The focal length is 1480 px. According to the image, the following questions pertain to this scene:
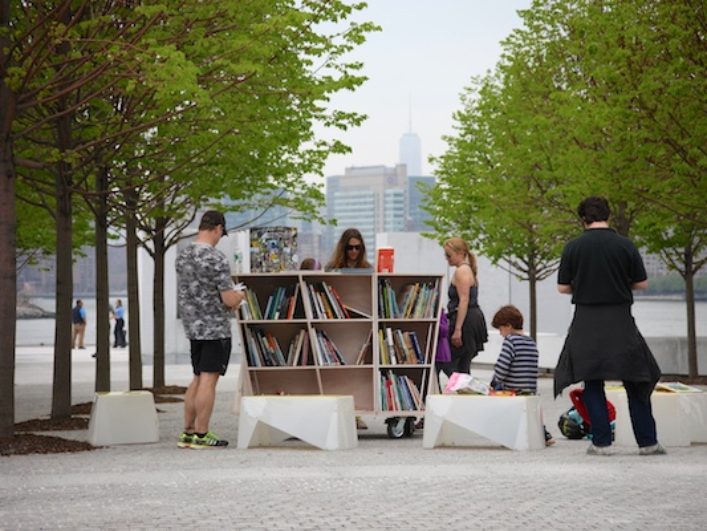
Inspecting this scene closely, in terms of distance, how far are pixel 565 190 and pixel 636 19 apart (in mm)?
3654

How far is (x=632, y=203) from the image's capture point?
1015 inches

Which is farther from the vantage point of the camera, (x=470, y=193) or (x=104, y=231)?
(x=470, y=193)

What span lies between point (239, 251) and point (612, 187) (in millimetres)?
9692

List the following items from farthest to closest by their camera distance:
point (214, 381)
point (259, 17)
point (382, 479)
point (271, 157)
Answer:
point (271, 157)
point (259, 17)
point (214, 381)
point (382, 479)

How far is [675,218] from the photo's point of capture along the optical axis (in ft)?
77.9

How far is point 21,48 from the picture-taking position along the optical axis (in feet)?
44.7

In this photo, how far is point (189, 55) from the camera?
16.1 metres

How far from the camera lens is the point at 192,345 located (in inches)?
514

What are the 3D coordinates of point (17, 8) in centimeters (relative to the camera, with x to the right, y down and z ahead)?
(-346, -265, 1523)

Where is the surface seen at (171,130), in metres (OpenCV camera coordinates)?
(-2.12, -1.57, 17.22)

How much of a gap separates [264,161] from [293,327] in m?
7.37

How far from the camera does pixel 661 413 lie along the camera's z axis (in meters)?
12.8

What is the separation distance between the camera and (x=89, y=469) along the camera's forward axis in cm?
1098

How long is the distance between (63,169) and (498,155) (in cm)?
1616

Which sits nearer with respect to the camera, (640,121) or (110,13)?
(110,13)

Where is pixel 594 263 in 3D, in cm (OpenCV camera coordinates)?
(185, -2, 1129)

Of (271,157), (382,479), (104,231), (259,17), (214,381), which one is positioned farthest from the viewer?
(271,157)

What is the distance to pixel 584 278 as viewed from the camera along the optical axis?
11334 mm

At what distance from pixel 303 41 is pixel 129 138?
580 cm

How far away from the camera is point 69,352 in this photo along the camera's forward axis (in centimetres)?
1569

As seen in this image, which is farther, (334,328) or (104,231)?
(104,231)

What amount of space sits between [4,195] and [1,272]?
677 mm
